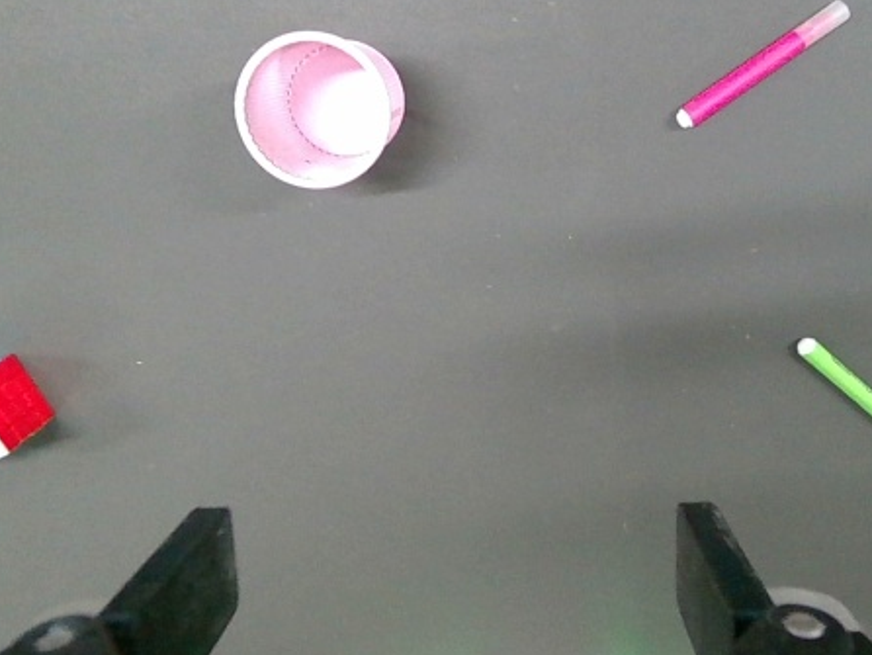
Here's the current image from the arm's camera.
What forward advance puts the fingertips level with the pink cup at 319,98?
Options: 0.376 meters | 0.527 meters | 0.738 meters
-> 0.376 meters
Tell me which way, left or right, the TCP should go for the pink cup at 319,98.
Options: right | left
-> left
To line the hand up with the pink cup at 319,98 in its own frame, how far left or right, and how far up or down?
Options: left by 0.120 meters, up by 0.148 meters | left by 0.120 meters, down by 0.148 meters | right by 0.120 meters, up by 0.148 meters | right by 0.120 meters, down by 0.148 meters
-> left by 0.120 meters, up by 0.148 meters
